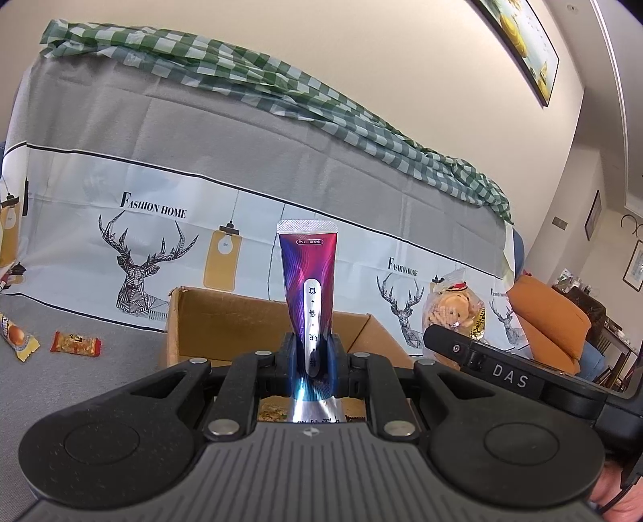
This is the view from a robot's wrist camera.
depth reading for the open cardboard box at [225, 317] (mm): 328
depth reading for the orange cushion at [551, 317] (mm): 941
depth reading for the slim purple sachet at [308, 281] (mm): 157
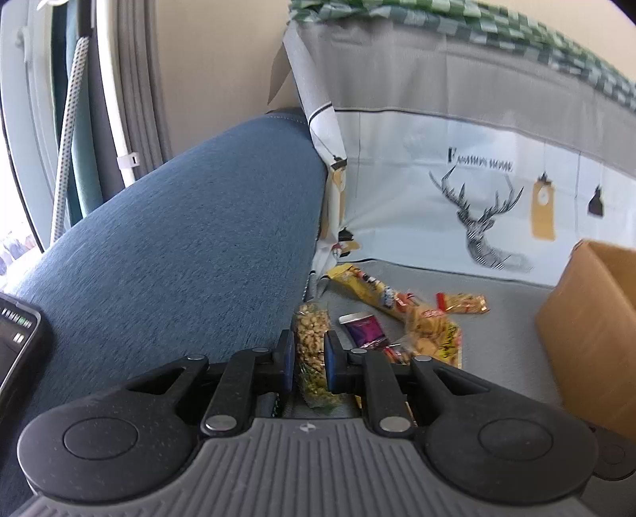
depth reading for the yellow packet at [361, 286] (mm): 320
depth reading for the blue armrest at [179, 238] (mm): 151
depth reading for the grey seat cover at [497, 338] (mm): 284
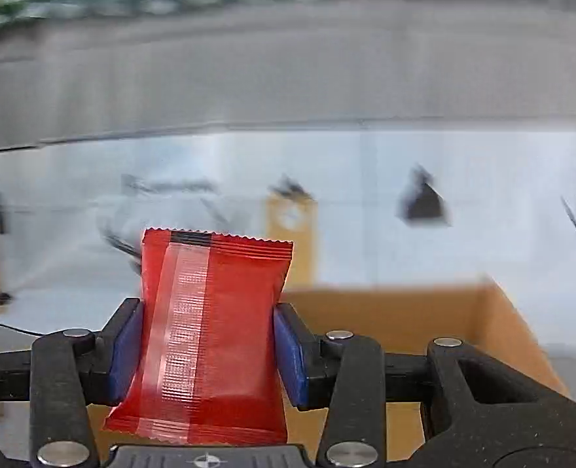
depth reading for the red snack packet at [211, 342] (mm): 134
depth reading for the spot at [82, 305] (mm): 565
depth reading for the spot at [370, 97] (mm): 580
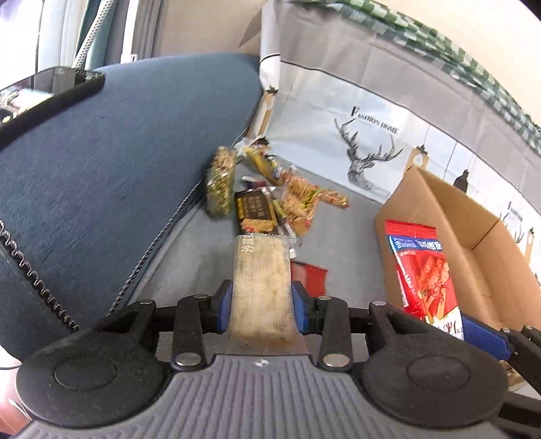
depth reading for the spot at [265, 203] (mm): 329
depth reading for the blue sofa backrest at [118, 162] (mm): 142
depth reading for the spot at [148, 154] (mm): 170
